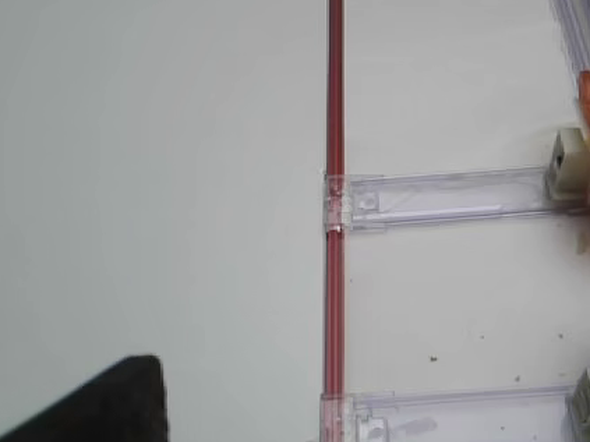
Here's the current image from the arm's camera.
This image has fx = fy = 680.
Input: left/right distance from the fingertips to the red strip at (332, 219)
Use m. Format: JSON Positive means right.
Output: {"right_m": -0.033}
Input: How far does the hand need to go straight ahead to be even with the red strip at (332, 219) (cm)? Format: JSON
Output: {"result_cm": 24.2}
